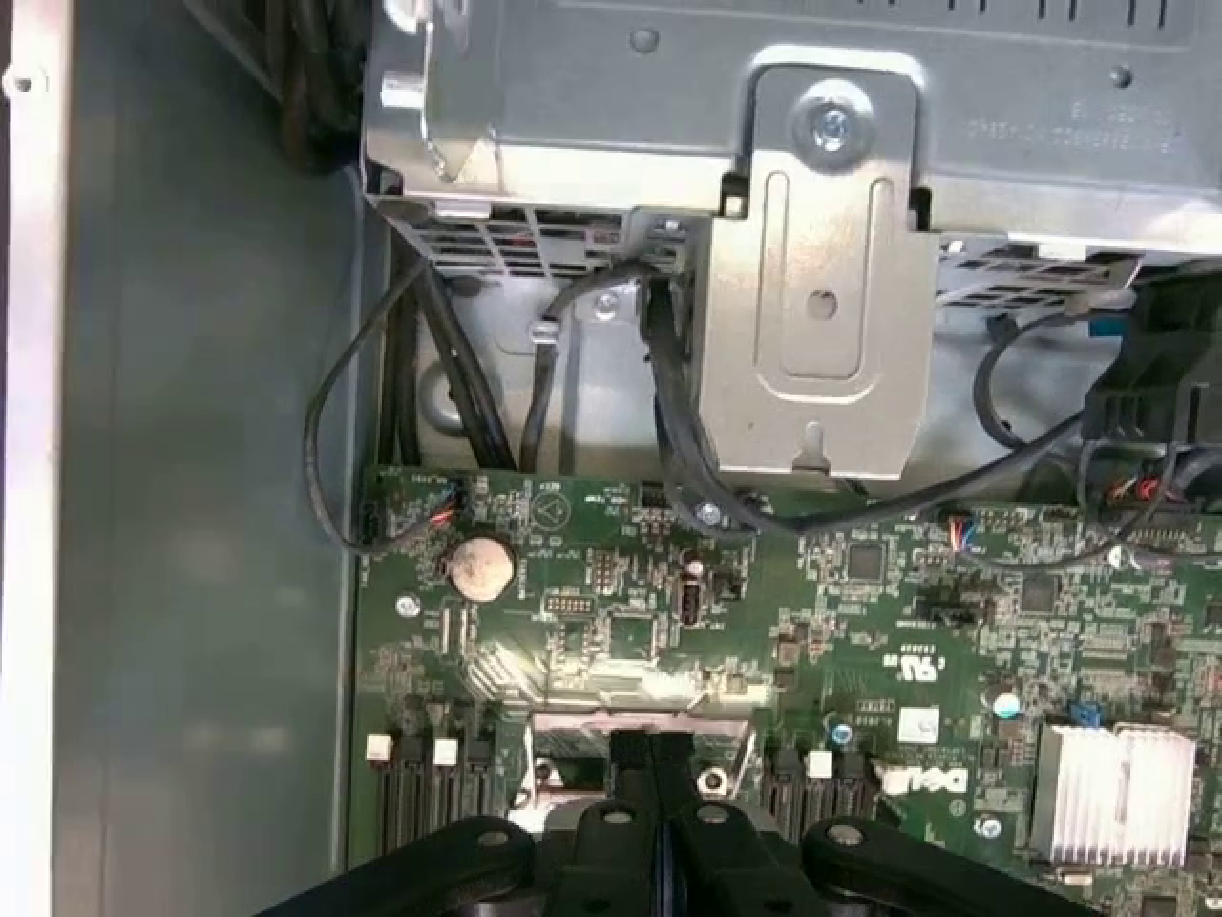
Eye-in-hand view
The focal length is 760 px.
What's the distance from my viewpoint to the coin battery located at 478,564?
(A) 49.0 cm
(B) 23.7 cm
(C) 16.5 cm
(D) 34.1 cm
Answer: (B) 23.7 cm
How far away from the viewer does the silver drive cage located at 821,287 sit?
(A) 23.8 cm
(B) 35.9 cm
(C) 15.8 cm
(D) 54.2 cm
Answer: (C) 15.8 cm
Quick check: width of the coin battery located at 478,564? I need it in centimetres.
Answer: 2.1 cm.
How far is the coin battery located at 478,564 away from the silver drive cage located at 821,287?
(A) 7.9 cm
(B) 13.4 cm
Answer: (B) 13.4 cm
